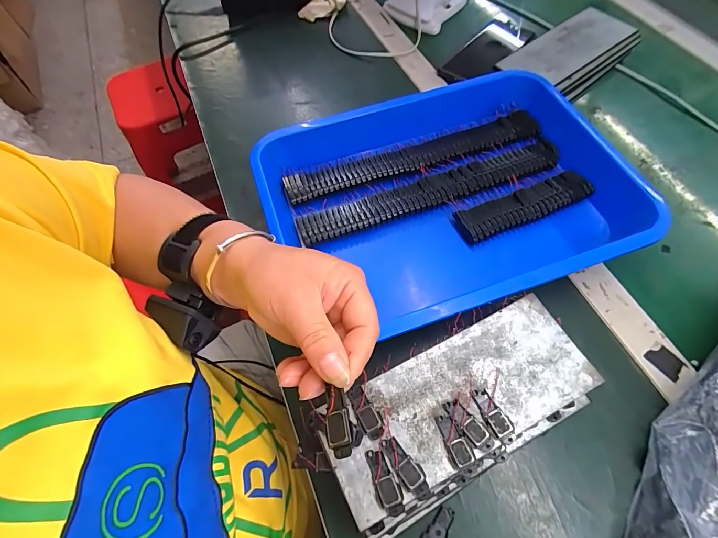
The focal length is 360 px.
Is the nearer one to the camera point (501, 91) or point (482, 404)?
point (482, 404)

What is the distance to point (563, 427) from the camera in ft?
0.979

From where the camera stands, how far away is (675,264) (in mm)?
366

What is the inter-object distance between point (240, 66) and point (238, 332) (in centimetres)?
41.0

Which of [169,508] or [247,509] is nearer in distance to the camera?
[169,508]

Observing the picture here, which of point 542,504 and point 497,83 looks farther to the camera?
point 497,83

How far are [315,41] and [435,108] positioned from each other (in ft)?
0.957

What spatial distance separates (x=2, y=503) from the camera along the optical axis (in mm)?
160

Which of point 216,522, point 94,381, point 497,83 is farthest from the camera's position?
point 497,83

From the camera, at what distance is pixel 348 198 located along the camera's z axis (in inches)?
16.00

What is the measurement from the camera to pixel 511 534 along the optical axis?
0.859ft

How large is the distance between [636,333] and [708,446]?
9.6cm

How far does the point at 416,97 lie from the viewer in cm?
42.2

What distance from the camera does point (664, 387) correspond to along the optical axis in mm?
302

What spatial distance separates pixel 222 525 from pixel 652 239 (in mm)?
413

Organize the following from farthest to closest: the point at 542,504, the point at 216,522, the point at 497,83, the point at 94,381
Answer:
1. the point at 497,83
2. the point at 542,504
3. the point at 216,522
4. the point at 94,381

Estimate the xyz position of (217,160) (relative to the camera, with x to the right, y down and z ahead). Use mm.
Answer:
(-176, -135, 443)

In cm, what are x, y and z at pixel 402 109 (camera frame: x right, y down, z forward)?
(5.2, -19.0, 42.4)

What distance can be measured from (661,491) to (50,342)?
0.415 metres

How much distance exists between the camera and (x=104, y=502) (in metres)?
0.188

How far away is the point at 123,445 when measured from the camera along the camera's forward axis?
0.662 ft

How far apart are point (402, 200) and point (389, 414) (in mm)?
220

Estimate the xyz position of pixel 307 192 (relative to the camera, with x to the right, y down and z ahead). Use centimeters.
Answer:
(-5.7, -8.5, 40.0)
